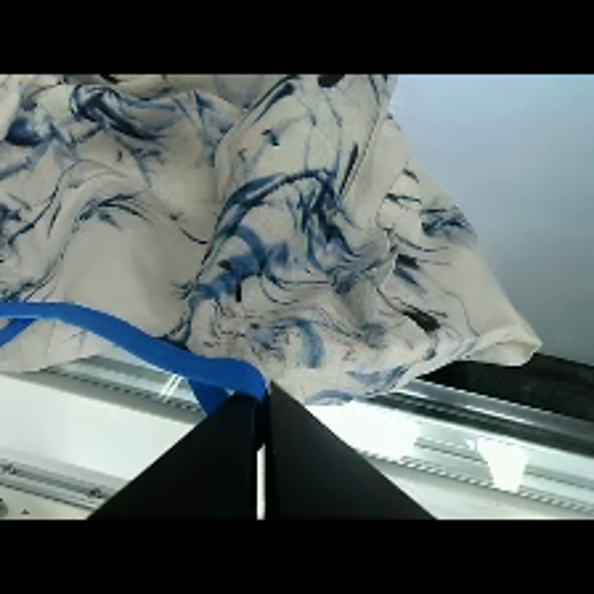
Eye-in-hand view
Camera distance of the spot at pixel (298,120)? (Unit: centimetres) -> 28.4 cm from the camera.
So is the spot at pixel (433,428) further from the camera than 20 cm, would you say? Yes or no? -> yes
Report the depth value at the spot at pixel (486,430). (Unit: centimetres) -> Approximately 41.1 cm.
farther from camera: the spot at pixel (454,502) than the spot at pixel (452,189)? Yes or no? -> yes
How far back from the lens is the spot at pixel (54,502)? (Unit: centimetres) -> I'd say 48.0 cm.
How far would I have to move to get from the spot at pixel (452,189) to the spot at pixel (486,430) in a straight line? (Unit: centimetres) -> Around 16.4 cm.
